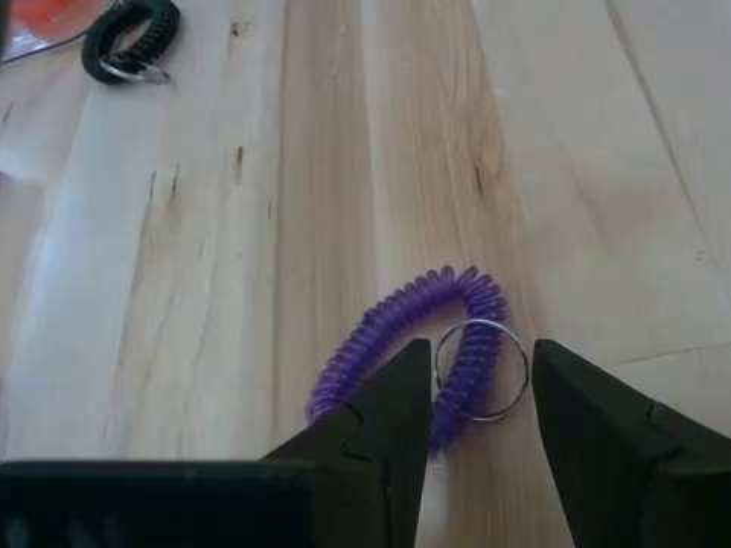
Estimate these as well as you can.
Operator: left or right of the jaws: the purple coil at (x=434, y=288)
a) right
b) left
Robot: b
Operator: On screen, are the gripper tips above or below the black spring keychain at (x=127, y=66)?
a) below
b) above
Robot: a
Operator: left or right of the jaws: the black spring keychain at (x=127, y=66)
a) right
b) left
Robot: b
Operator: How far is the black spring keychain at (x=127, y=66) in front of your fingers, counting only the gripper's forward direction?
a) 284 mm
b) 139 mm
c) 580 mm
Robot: b
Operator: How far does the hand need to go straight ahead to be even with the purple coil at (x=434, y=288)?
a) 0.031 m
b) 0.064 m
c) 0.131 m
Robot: a
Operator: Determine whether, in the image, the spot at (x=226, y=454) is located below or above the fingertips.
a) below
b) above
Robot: a
